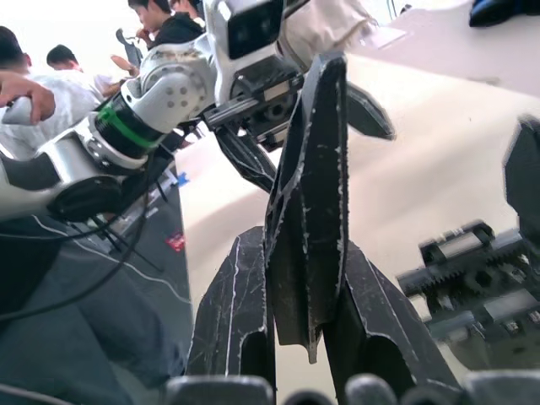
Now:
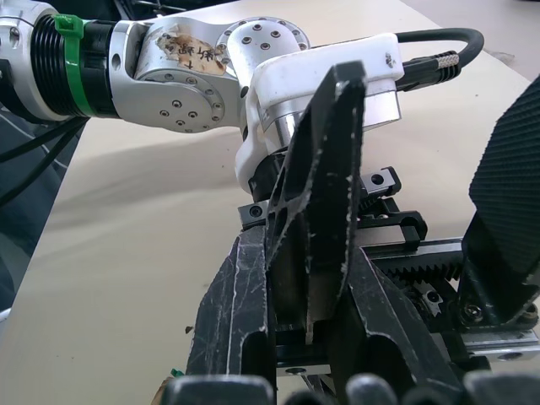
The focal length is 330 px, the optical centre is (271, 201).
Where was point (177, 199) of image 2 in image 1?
hidden
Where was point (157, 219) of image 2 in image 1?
hidden
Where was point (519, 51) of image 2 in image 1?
[502, 67]
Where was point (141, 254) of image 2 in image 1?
hidden
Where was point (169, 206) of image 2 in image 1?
hidden
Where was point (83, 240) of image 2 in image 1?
hidden
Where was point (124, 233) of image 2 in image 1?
hidden
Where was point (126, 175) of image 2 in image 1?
hidden
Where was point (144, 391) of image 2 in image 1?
out of view
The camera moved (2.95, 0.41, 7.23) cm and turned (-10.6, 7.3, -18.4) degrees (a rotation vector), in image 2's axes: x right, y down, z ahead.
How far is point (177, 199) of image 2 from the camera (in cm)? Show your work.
Match in image 1: hidden, so can't triangulate
Depth by eye ≈ 23.7 cm
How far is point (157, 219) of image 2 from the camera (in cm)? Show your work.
Match in image 1: hidden, so can't triangulate
Depth by eye ≈ 22.6 cm
